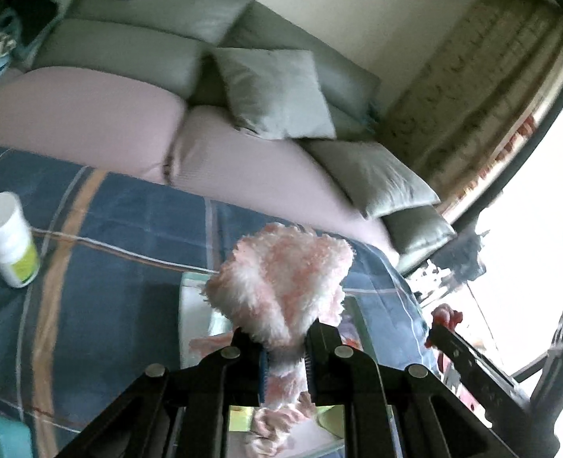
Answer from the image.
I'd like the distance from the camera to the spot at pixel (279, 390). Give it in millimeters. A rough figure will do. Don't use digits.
One hundred one millimetres
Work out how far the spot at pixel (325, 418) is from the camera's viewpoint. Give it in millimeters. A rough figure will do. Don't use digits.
Two hundred thirty-nine millimetres
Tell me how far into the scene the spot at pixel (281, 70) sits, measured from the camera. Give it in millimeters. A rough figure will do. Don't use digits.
Six hundred ninety-eight millimetres
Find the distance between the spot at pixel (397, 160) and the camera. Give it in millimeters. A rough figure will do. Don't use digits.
Eight hundred fifty-nine millimetres
